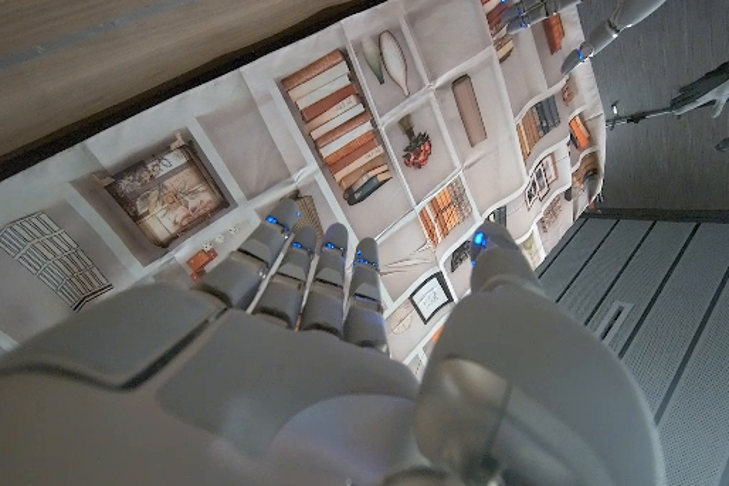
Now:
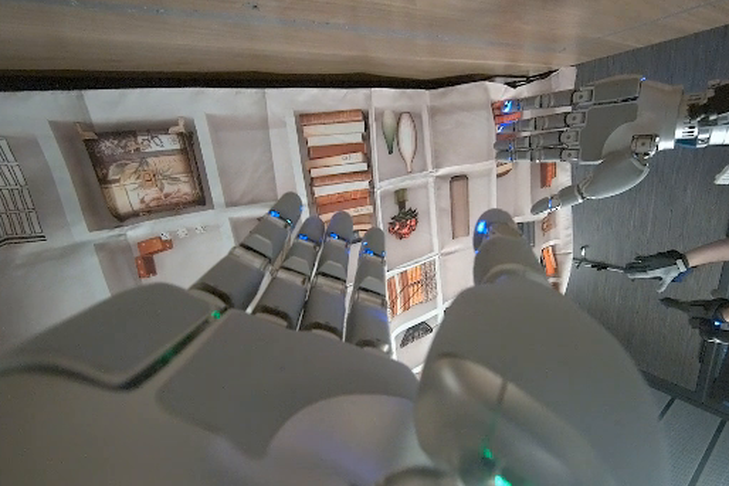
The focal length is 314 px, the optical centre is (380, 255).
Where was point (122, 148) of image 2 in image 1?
[138, 181]
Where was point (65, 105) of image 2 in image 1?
[76, 161]
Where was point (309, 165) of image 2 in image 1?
[308, 128]
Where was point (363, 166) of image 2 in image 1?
[360, 108]
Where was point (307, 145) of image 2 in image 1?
[298, 109]
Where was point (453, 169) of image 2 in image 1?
[451, 73]
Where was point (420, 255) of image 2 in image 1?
[444, 177]
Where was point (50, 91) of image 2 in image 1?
[58, 153]
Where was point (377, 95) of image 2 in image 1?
[350, 26]
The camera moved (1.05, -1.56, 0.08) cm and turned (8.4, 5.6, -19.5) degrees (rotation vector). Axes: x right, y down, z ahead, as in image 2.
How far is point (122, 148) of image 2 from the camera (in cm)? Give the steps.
Same point in image 1: (138, 181)
Lens distortion: small, but non-square pixels can throw off triangulation
Depth ≈ 46.3 cm
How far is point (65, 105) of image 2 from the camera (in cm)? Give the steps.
Same point in image 1: (76, 161)
Lens distortion: small, but non-square pixels can throw off triangulation
Depth ≈ 42.1 cm
